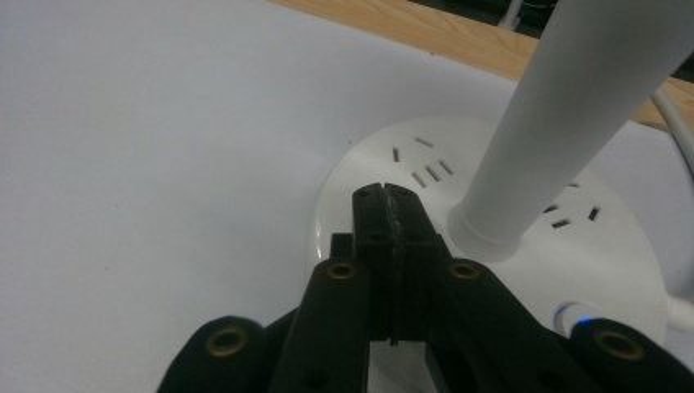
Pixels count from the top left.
<question>What's the distance to the thick white stem at 565,107 from the camera position? Answer in centimetres.</question>
<answer>6.9</answer>
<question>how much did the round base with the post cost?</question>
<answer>i can't tell its price from a photo.</answer>
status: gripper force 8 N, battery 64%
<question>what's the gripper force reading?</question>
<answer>8 N</answer>
<question>Of the two, the surface at 287,343 and the surface at 246,23, which one is farther back?</question>
<answer>surface at 246,23</answer>
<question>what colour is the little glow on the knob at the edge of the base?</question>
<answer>it's blue</answer>
<question>The thick white stem at 565,107 to the surface at 663,321, how far? Answer in centimetres.</question>
<answer>8.3</answer>
<question>How far is the surface at 663,321 from me, looking through this camera? Answer in centimetres.</question>
<answer>10.5</answer>
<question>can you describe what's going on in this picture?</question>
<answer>a dark gripper with its jaws together is pointing at a round white base with a thick post rising from it. the base has small slots in its top and sits on a pale surface. there's a strip of light wood and some cabling towards the back.</answer>
